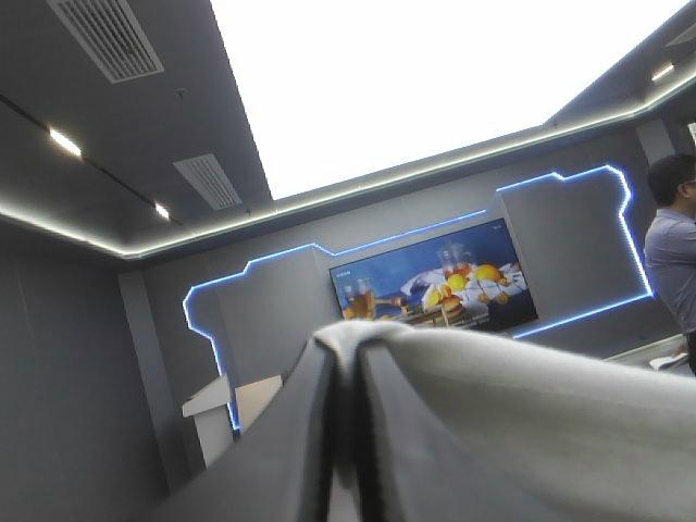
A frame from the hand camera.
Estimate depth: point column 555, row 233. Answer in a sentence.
Seen from the camera, point column 555, row 233 lies at a depth of 600.6 cm.
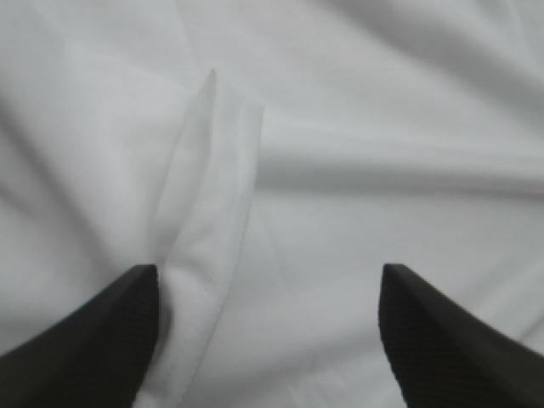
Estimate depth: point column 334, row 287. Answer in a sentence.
Seen from the camera, point column 334, row 287 lies at a depth of 18.6 cm.
